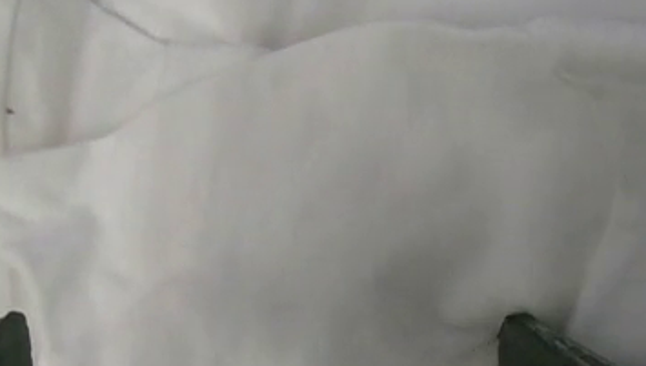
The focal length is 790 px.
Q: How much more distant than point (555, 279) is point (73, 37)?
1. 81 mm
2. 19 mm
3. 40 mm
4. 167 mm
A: 1.
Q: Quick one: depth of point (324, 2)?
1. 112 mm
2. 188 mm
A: 2.
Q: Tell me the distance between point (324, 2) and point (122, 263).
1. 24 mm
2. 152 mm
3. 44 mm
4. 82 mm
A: 4.
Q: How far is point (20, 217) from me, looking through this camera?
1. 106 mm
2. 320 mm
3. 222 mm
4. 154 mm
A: 3.
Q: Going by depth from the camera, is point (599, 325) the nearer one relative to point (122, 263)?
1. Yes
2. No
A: 1.
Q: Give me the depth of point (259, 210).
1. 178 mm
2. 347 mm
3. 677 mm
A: 1.
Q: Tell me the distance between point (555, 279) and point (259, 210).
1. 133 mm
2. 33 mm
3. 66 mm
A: 3.
